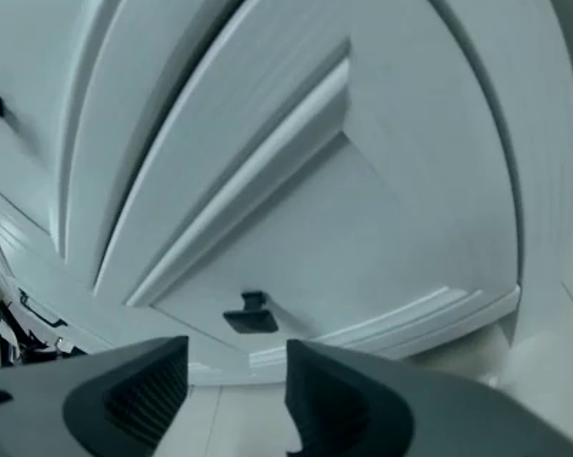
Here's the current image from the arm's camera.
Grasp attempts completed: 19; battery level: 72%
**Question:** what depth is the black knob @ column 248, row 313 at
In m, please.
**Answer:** Around 0.132 m.

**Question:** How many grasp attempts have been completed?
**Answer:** A total of 19 grasp attempts have been completed.

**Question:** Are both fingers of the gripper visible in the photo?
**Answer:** Yes, both gripper fingers are visible along the bottom of the photo.

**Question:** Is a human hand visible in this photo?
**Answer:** No, none is visible.

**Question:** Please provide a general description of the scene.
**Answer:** The photo shows pale, panelled cabinet fronts with dark hardware, curved by strong lens distortion. Two dark gripper fingers extend into view from the bottom, above a light-coloured floor. Some dark, indistinct items appear at the lower left.

